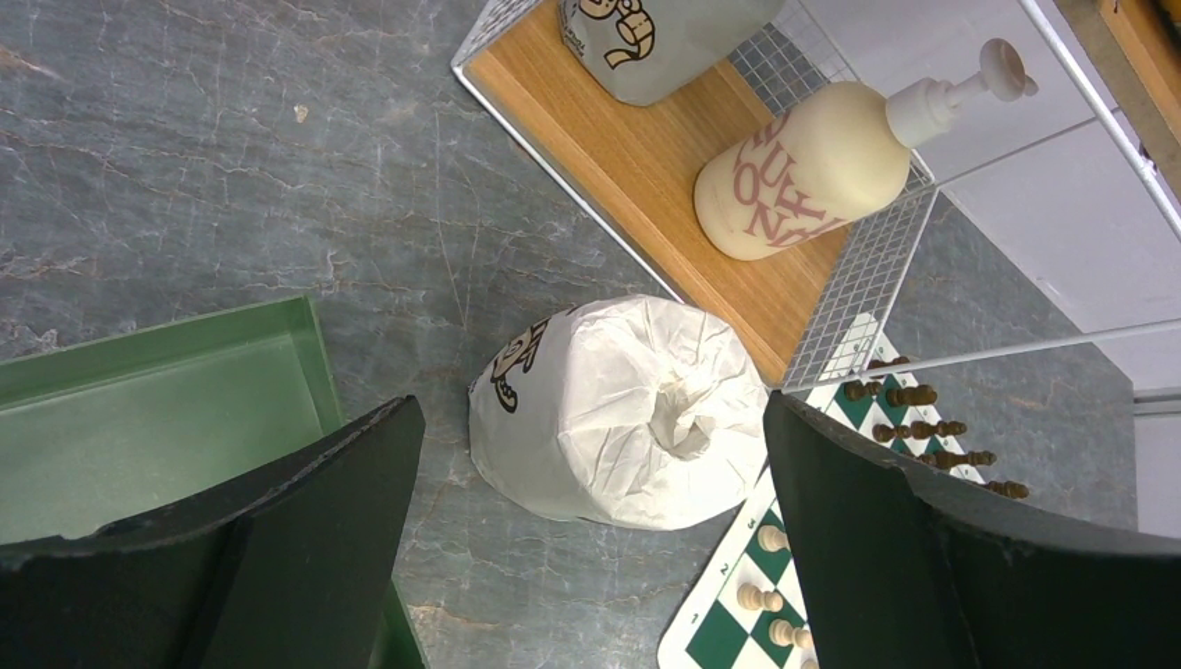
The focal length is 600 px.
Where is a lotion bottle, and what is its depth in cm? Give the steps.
Pixel: (818, 170)
Endpoints: (824, 86), (895, 197)
Size in pixels = √((895 − 824)² + (197 − 86)²) = 132 px
Actual size ≈ 7.3 cm
Depth = focal length × actual size / size in pixels = 600 × 7.3 / 132 = 33.2 cm
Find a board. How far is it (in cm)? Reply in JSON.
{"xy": [715, 637], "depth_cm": 36.9}
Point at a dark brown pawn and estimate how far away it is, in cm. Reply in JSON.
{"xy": [921, 396], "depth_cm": 48.2}
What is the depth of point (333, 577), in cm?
9.9
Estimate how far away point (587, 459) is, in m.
0.227
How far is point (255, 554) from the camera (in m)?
0.077
